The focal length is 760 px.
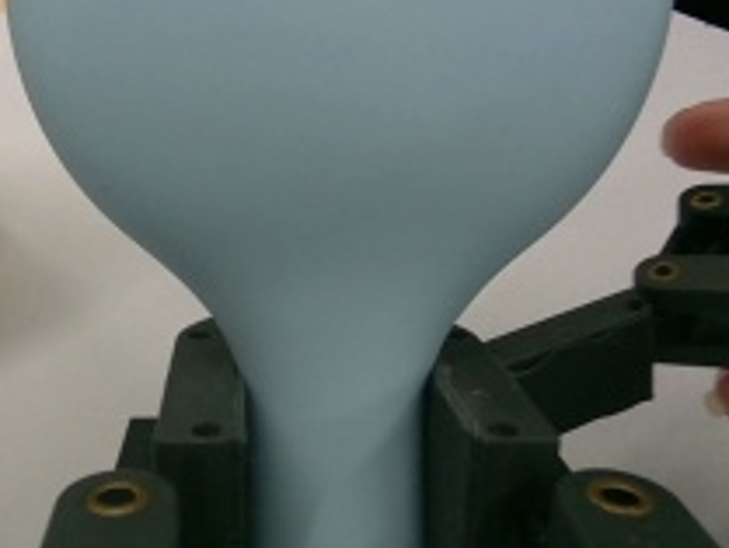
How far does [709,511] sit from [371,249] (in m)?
0.194

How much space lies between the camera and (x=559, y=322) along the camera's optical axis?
145 millimetres

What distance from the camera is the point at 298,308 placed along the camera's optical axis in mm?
81

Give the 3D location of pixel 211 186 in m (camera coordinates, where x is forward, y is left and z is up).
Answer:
(0.078, 0.016, 0.009)

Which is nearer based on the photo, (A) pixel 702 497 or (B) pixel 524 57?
(B) pixel 524 57

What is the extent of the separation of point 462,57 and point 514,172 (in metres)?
0.013

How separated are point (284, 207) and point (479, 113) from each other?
2.1cm

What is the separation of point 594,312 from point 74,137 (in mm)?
101

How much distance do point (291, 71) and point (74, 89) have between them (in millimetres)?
23

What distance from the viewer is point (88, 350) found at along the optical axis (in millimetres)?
238

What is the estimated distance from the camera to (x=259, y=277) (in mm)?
81

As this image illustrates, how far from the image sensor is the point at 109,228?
28.2 cm

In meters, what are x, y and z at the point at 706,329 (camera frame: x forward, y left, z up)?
(0.143, -0.060, -0.010)

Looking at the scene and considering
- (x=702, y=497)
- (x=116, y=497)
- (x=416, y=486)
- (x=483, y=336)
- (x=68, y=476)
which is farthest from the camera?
(x=483, y=336)

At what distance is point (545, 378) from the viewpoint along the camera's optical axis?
14.3 centimetres

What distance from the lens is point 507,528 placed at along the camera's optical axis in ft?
0.244

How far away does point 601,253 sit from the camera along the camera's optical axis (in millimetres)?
309

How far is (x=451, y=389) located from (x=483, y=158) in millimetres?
25

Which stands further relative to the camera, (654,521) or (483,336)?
(483,336)

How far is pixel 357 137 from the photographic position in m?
0.075

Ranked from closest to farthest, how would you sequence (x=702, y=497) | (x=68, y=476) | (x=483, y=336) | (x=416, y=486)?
1. (x=416, y=486)
2. (x=68, y=476)
3. (x=702, y=497)
4. (x=483, y=336)

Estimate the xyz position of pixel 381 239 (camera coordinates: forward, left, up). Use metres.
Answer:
(0.079, -0.002, 0.003)

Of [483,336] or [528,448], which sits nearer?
[528,448]
